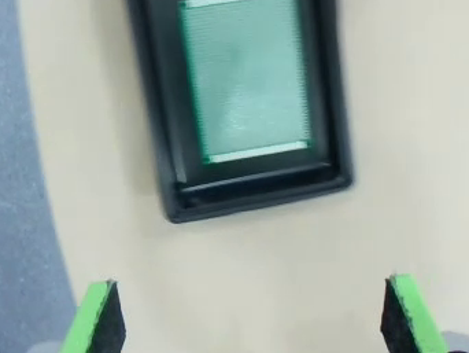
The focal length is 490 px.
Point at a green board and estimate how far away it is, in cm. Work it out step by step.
Location: (244, 51)
Edges: (189, 83), (303, 66)
Size in the image = √((303 − 189)² + (83 − 66)²) = 115 px
Physical size ≈ 8.2 cm
Distance = focal length × physical size ÷ size in the image = 490 × 8.2 ÷ 115 = 34.9 cm
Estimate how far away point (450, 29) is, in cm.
35.6
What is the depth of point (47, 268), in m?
1.325
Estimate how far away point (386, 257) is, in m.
0.405
